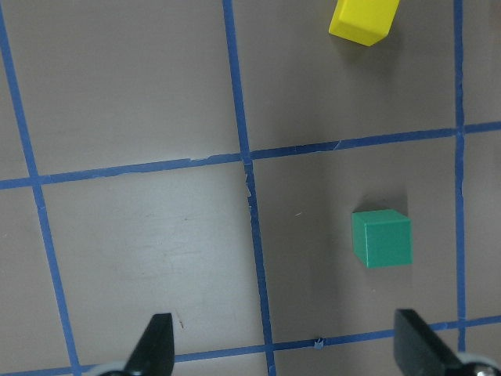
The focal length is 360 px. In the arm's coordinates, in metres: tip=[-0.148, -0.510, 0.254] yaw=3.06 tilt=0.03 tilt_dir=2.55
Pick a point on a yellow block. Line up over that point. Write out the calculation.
Yellow block: pixel (361, 21)
Spot straight below the gripper: (259, 210)
Error right in the image ≈ 0.096 m
Error up in the image ≈ 0.189 m
Image right, in the arm's axes = (cos(yaw), sin(yaw)) = (cos(3.06), sin(3.06)) = (-0.997, 0.082)
Image up, in the arm's axes = (-sin(yaw), cos(yaw)) = (-0.082, -0.997)
Move = error right × image right + error up × image up = 0.096 × (-0.997, 0.082) + 0.189 × (-0.082, -0.997) = (-0.111, -0.181) m
New position = tip + move = (-0.148, -0.510) + (-0.111, -0.181) = (-0.259, -0.691) m
Length of the move = √((-0.111)² + (-0.181)²) = 0.212 m
Lined up to begin with (within 0.02 m)? 0.212 ≥ 0.02, so no
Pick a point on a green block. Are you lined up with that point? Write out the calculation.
Green block: pixel (381, 231)
Spot straight below the gripper: (259, 210)
Error right in the image ≈ 0.124 m
Error up in the image ≈ -0.015 m
Image right, in the arm's axes = (cos(yaw), sin(yaw)) = (cos(3.06), sin(3.06)) = (-0.997, 0.082)
Image up, in the arm's axes = (-sin(yaw), cos(yaw)) = (-0.082, -0.997)
Move = error right × image right + error up × image up = 0.124 × (-0.997, 0.082) + (-0.015) × (-0.082, -0.997) = (-0.122, 0.025) m
New position = tip + move = (-0.148, -0.510) + (-0.122, 0.025) = (-0.270, -0.485) m
Length of the move = √((-0.122)² + 0.025²) = 0.125 m
Lined up (within 0.02 m)? 0.125 ≥ 0.02, so no
